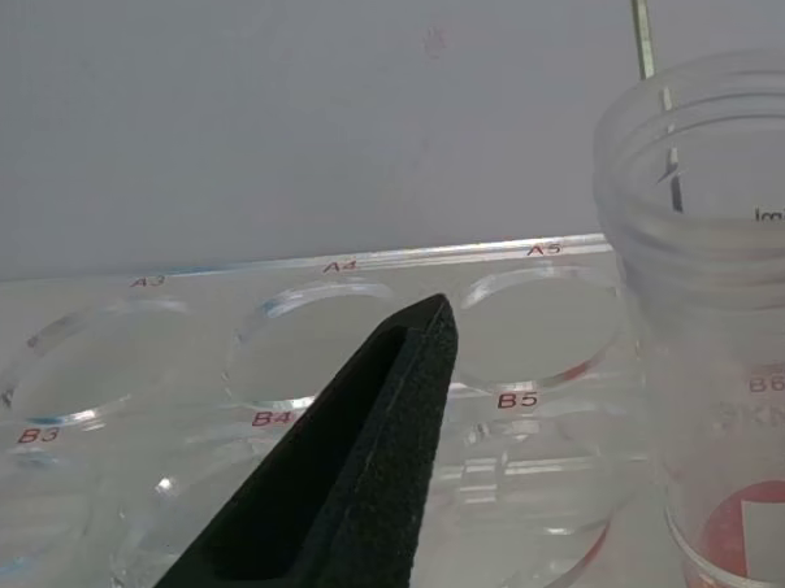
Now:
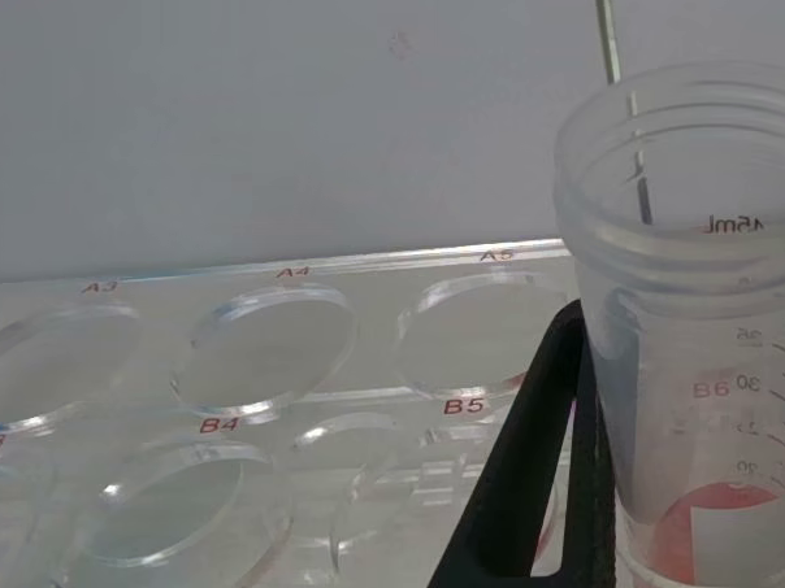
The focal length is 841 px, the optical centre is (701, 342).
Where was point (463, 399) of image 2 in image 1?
[516, 393]
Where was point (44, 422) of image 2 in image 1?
[97, 416]
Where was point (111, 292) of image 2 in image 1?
[158, 287]
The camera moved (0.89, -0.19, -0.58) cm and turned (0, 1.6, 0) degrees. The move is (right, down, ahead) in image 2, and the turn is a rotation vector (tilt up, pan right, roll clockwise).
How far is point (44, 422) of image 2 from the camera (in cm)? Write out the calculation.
In image 1: (97, 416)
Lens distortion: too large to triangulate
Depth by eye ≈ 26.1 cm
